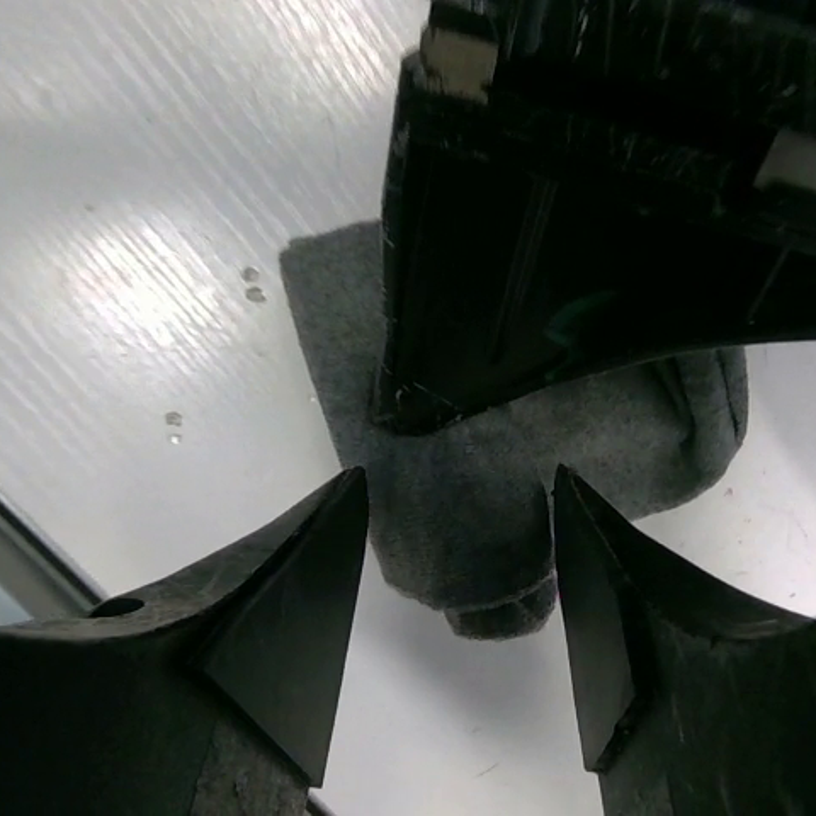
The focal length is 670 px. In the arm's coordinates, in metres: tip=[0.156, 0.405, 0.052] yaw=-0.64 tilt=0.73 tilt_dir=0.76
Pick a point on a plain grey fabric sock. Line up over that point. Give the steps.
Plain grey fabric sock: pixel (650, 432)
Spot straight below the gripper: (451, 473)
Gap right in the picture ≈ 0.054 m
Gap up in the picture ≈ 0.006 m
Picture right, in the arm's axes = (cos(yaw), sin(yaw)) = (cos(-0.64), sin(-0.64)) = (0.802, -0.597)
Picture up, in the arm's axes = (-sin(yaw), cos(yaw)) = (0.597, 0.802)
Move = gap right × picture right + gap up × picture up = 0.054 × (0.802, -0.597) + 0.006 × (0.597, 0.802) = (0.047, -0.027) m
New position = tip + move = (0.156, 0.405) + (0.047, -0.027) = (0.203, 0.378) m
Distance to move = √(0.047² + (-0.027)²) = 0.054 m
Lined up before the move (within 0.02 m)? 0.054 ≥ 0.02, so no
